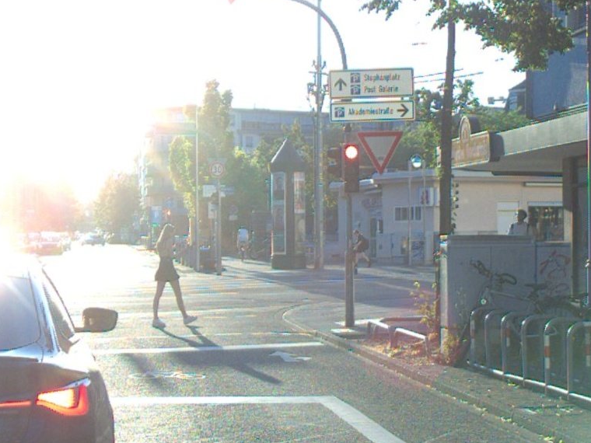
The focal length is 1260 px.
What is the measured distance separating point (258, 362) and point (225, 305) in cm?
1320

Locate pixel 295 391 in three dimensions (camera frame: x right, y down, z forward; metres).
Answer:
(0.01, 1.69, 13.09)

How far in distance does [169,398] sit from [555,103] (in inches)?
575

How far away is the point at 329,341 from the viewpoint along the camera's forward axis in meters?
19.4

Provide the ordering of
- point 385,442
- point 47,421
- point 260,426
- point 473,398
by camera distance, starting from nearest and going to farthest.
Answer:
1. point 47,421
2. point 385,442
3. point 260,426
4. point 473,398

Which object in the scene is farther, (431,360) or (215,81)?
(215,81)

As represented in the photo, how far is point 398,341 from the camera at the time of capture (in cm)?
1770

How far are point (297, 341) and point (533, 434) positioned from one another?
30.0 ft

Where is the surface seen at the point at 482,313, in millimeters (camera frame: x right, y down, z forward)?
(2212, 1041, 14838)

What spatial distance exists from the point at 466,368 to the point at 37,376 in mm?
10191

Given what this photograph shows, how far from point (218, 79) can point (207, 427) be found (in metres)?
49.9

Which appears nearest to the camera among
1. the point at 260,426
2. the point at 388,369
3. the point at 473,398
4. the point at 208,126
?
the point at 260,426

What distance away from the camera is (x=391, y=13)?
52.9 feet

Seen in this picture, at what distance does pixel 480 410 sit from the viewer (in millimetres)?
11755

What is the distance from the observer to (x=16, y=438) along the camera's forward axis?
4.65 metres

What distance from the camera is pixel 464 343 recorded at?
48.7 ft

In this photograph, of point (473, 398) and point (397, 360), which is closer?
point (473, 398)

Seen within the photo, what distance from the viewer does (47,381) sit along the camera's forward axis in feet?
15.4

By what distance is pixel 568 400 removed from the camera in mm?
11582

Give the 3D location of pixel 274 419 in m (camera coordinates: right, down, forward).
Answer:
(-0.18, 1.63, 10.79)

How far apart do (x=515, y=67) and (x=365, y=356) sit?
4.55 metres

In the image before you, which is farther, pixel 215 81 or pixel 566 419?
pixel 215 81

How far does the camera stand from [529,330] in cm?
1524
